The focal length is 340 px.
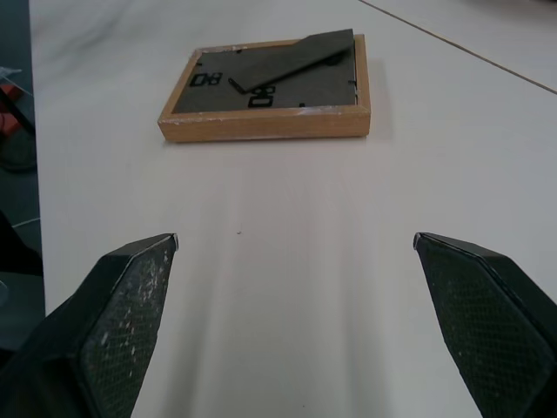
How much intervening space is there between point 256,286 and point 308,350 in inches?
1.64

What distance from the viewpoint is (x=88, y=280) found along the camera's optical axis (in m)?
0.068

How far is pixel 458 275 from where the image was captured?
81 millimetres

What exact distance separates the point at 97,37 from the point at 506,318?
0.461 m

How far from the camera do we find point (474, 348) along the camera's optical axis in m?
0.074

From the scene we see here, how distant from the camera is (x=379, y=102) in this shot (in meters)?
0.252

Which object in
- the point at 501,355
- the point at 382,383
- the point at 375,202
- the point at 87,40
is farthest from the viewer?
the point at 87,40

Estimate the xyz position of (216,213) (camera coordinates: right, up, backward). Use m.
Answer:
(-0.036, -0.003, -0.213)

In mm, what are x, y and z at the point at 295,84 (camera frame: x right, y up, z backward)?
(15, 89, -245)

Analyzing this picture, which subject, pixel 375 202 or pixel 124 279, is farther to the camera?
pixel 375 202

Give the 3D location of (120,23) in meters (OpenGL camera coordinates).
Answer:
(-0.182, 0.220, -0.402)

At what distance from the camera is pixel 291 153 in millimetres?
235

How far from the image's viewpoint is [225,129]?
0.242 metres

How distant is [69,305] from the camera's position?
63 millimetres

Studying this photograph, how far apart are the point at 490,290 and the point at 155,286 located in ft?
0.246

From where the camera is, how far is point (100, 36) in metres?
0.389

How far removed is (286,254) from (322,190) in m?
0.049

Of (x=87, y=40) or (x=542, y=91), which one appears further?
(x=87, y=40)

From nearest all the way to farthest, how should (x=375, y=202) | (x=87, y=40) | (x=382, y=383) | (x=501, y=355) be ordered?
(x=501, y=355) < (x=382, y=383) < (x=375, y=202) < (x=87, y=40)

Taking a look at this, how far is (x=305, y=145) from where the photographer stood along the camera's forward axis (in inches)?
9.36

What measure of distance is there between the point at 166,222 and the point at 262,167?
0.235ft

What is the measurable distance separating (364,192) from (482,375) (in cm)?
14.2

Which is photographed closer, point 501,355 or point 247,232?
point 501,355
